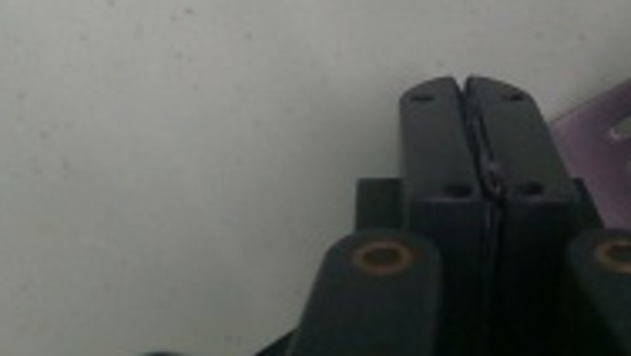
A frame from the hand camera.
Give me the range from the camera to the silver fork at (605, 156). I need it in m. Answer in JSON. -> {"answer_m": 0.094}
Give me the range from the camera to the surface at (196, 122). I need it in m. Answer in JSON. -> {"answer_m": 0.110}
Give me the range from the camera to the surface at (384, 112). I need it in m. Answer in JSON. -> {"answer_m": 0.111}
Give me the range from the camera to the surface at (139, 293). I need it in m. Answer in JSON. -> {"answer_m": 0.111}
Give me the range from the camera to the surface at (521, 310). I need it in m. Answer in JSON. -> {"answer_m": 0.078}
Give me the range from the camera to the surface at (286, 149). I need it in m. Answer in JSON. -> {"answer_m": 0.111}
